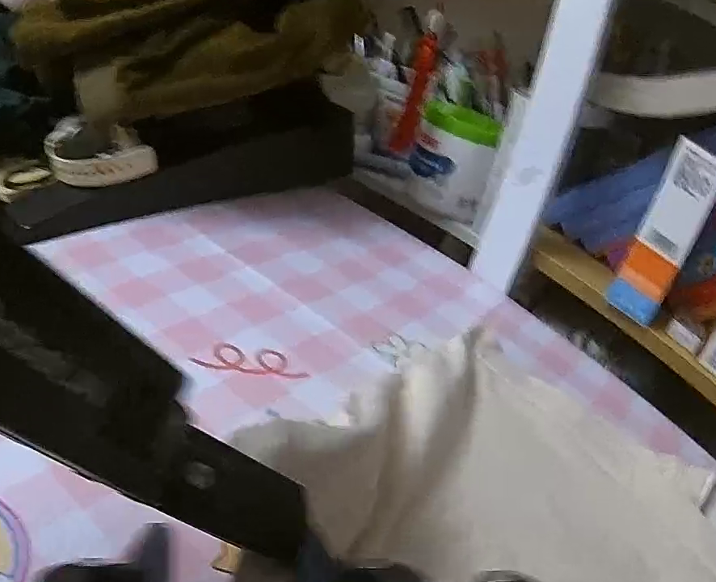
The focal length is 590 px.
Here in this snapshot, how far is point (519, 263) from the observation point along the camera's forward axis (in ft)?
1.591

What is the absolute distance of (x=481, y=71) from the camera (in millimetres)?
659

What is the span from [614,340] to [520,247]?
124 millimetres

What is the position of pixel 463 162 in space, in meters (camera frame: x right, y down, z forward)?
(0.102, -0.123, 0.561)

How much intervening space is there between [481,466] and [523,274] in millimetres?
247

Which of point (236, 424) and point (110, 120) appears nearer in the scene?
point (236, 424)

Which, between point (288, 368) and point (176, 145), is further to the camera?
point (176, 145)

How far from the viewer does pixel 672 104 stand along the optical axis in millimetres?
417

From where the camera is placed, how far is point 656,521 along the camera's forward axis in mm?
298

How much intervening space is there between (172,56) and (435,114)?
26.1cm

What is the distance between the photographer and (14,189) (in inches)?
14.92

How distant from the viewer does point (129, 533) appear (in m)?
0.183

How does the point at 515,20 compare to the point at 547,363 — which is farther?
the point at 515,20

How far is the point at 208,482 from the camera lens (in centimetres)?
12.4

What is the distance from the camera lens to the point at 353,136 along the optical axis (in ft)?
1.967

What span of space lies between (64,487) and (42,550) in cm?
3.0

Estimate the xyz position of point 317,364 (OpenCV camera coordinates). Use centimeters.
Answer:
(-2.0, 3.8, 30.8)

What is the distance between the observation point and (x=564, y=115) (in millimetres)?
432

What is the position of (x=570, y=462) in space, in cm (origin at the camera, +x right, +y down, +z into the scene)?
(12.3, 9.0, 31.5)

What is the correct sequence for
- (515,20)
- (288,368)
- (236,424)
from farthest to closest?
(515,20), (288,368), (236,424)

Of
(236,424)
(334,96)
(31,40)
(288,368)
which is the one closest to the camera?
(236,424)

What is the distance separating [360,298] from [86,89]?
24.9 centimetres

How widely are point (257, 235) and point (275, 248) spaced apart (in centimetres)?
1.9
